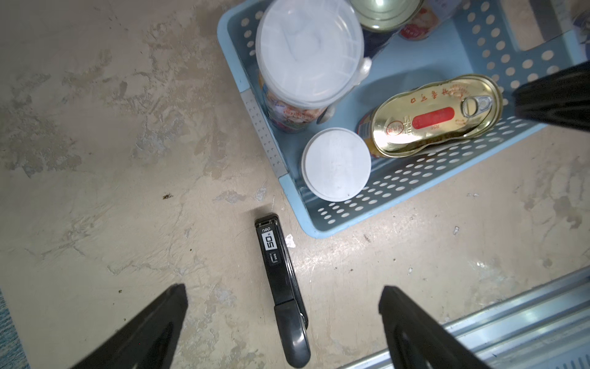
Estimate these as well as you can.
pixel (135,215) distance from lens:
26.5 centimeters.
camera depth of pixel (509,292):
28.4 centimeters.
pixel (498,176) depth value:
27.6 centimeters.
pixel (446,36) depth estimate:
26.5 centimeters.
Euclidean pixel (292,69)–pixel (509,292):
40.2 centimeters.
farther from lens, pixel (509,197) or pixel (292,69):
Pixel (509,197).
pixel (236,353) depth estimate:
27.6 centimeters.
